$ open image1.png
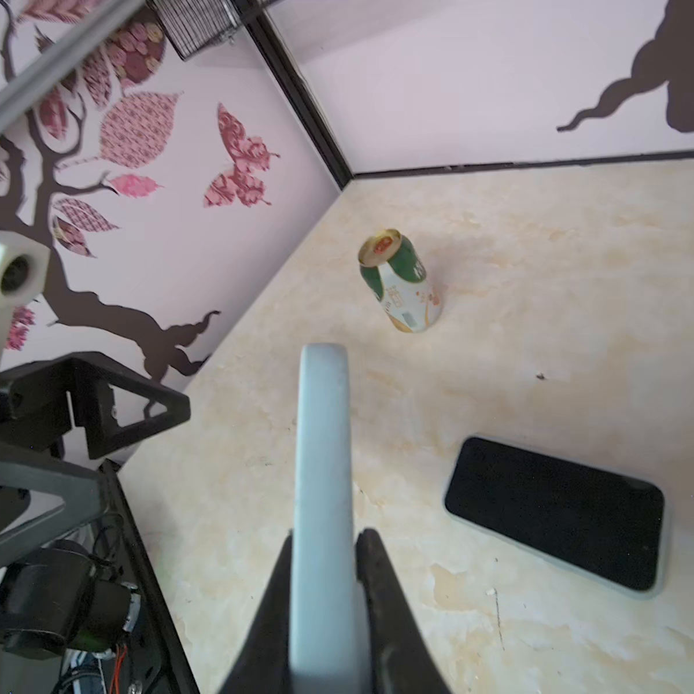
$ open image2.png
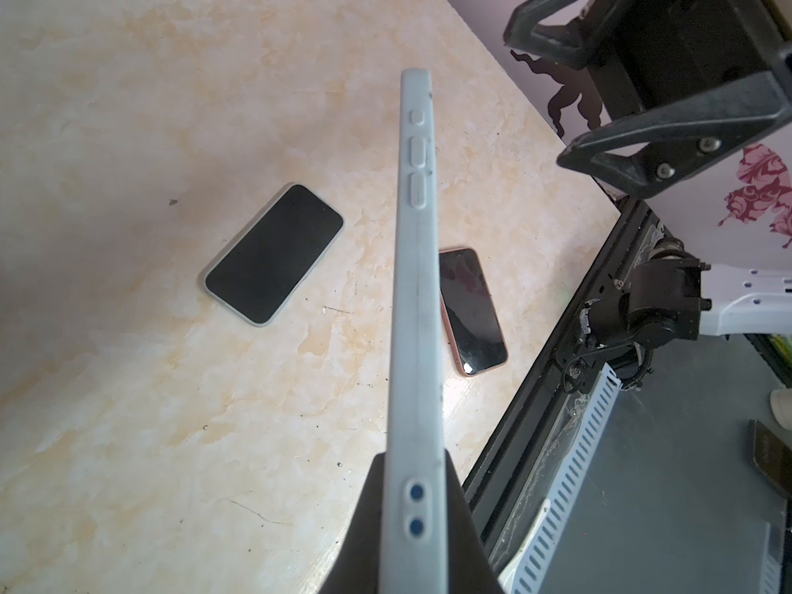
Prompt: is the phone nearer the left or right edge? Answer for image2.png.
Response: Left.

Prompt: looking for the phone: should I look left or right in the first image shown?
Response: Right.

